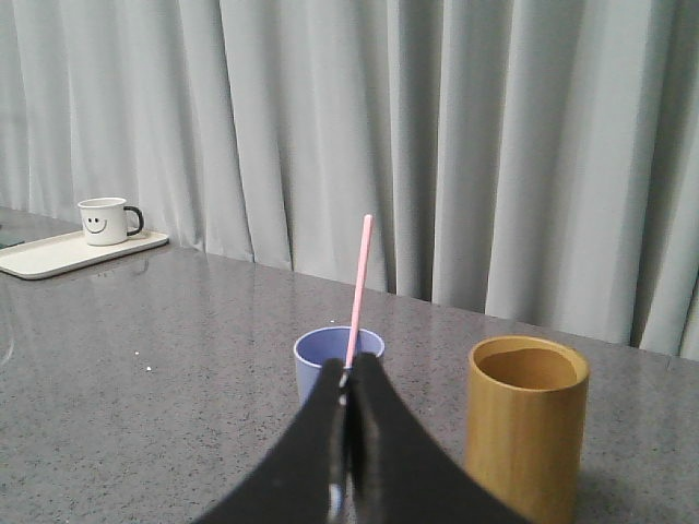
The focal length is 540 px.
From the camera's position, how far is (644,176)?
63.0 cm

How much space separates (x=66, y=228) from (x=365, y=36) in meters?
0.913

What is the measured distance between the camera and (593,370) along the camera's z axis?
2.035 ft

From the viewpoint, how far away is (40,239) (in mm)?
1178

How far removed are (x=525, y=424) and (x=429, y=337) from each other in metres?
0.358

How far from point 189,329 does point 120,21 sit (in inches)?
27.51

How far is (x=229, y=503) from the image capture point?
0.065 metres

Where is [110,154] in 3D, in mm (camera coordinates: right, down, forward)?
(-527, -213, 1214)

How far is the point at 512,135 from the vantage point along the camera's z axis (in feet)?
2.289

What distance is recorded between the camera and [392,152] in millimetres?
802

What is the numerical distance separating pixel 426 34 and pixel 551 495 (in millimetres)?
608

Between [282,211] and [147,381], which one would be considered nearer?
[147,381]

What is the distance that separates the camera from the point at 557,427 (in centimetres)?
35.6

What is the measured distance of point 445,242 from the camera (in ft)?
2.640

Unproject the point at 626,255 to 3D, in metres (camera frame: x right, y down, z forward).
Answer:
(0.340, 0.008, 0.658)

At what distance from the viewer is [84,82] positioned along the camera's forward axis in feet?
3.850

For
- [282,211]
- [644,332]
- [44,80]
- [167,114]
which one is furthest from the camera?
[44,80]

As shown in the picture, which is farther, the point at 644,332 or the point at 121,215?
the point at 121,215

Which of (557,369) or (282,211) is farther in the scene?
(282,211)

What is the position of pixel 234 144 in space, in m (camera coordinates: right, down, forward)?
(-0.202, -0.190, 0.975)

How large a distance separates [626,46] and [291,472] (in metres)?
0.674

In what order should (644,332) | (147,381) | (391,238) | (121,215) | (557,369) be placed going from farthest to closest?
(121,215)
(391,238)
(644,332)
(147,381)
(557,369)

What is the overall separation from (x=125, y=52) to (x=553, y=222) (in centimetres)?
90.6
